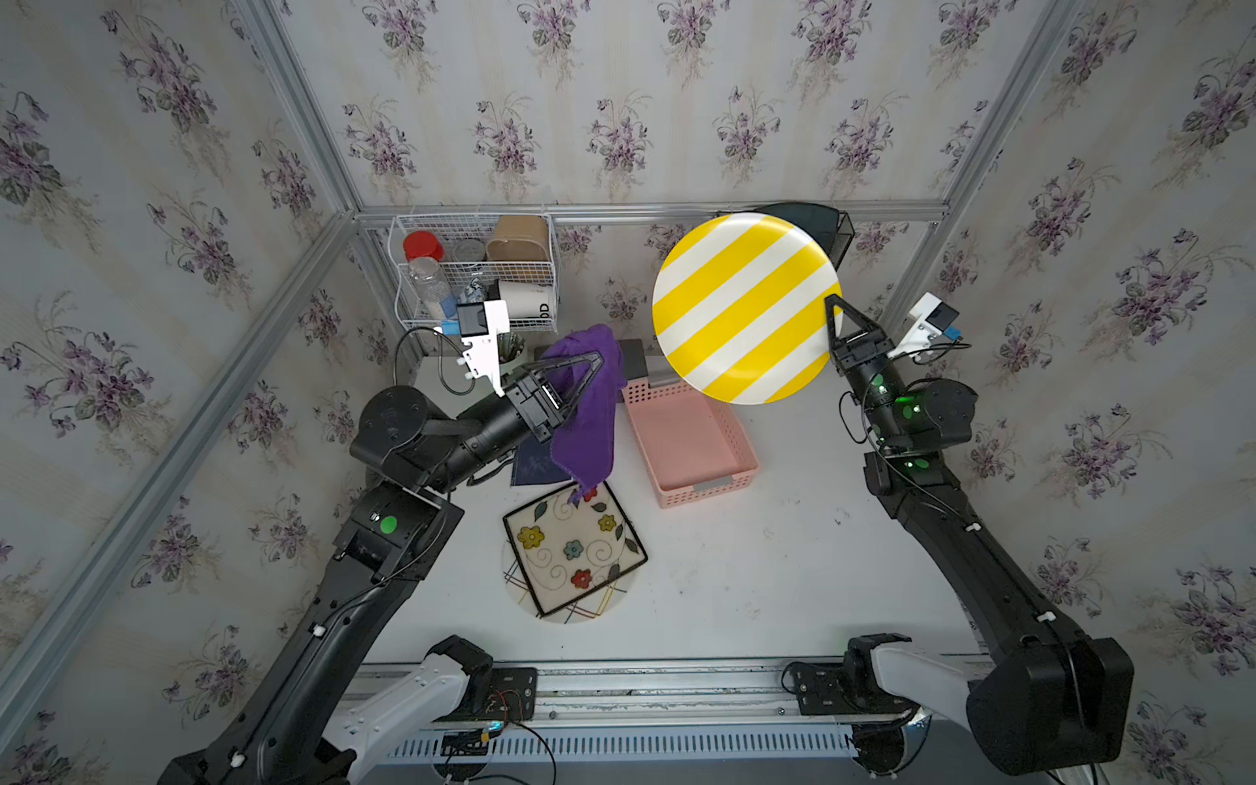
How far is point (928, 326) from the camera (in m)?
0.579
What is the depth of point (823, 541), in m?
0.911
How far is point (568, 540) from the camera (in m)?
0.895
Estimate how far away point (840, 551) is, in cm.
93.3
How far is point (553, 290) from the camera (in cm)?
93.9
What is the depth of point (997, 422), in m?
0.882
